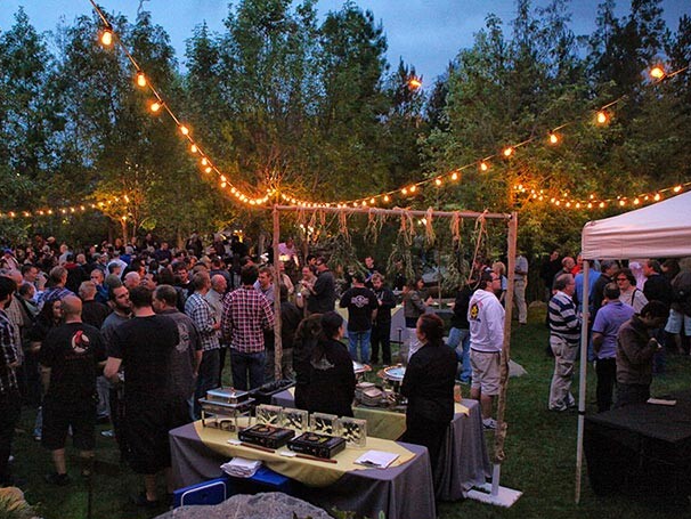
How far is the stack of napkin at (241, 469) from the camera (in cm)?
437.1
